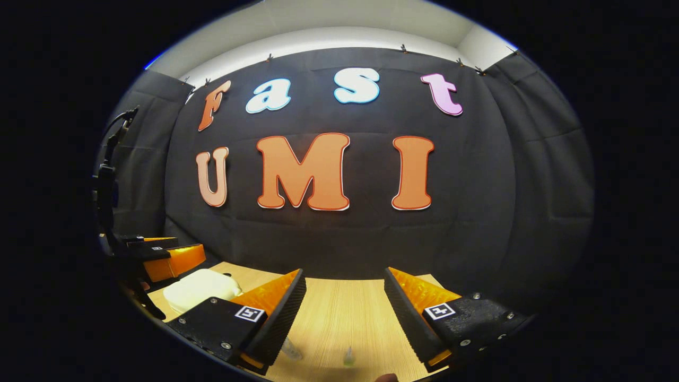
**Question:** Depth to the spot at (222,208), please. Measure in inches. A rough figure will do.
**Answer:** around 25 inches

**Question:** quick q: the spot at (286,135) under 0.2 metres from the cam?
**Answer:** no

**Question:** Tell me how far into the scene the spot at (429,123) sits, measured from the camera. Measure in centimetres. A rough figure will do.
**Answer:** around 53 centimetres

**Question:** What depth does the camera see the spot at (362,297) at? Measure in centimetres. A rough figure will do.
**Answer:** around 52 centimetres

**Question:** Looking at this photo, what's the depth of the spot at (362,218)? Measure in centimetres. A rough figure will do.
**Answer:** around 60 centimetres

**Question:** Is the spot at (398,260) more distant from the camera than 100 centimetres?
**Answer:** no

